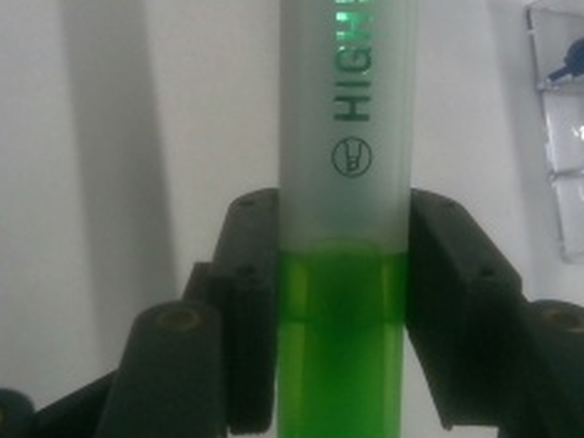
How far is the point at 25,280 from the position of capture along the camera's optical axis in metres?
0.132

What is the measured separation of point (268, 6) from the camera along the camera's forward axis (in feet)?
0.574

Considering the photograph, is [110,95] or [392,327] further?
[110,95]

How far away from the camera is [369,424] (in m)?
0.082

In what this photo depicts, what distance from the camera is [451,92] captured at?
22.1 centimetres

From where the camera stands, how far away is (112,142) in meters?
0.145

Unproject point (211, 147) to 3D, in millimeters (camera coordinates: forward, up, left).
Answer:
(161, 22, 24)

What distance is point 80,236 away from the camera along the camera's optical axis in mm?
139

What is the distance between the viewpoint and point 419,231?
3.27 inches

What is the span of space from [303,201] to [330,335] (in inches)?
0.79

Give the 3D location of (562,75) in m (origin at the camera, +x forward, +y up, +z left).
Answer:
(0.243, 0.066, -0.125)

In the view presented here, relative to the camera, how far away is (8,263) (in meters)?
0.130

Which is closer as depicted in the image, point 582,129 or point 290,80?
point 290,80

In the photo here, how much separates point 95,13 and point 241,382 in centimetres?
11.6

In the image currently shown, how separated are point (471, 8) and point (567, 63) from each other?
0.170 feet

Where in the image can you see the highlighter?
(352, 147)

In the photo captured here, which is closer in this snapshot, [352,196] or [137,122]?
[352,196]

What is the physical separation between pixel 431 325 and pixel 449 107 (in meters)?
0.161
